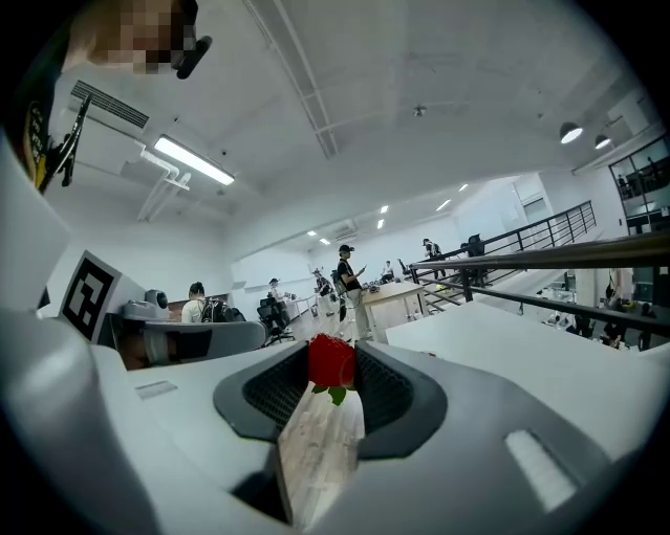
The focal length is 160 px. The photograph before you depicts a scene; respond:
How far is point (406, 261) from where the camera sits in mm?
4981

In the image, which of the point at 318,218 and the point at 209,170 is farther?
the point at 318,218

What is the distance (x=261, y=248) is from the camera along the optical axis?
9.489ft

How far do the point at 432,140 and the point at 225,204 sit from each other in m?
4.045

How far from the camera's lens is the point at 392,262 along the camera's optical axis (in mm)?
5065

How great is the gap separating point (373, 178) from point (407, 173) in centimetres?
57.3

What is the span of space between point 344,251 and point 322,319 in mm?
2468

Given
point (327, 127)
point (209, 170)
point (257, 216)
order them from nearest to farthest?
1. point (209, 170)
2. point (327, 127)
3. point (257, 216)

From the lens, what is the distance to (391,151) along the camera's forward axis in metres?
2.201

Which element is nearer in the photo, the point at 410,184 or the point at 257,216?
the point at 410,184

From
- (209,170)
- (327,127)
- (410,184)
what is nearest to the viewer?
(209,170)

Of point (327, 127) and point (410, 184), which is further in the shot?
point (410, 184)

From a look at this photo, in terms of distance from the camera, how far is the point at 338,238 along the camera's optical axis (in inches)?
194.89

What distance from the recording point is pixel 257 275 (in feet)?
11.976

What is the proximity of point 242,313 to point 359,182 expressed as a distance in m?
3.396

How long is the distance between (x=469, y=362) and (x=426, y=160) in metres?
2.934

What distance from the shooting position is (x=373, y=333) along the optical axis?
186.8 centimetres

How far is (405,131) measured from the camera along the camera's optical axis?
6.771ft

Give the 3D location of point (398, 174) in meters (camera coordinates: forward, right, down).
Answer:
(2.259, 1.049, -1.530)

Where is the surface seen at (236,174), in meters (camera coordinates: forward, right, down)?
(2.110, -1.613, -1.519)

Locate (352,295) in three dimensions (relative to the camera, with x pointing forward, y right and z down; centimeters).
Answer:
(235.7, 26.9, 42.9)

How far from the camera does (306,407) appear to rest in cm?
121.3

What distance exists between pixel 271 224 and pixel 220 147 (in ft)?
5.021
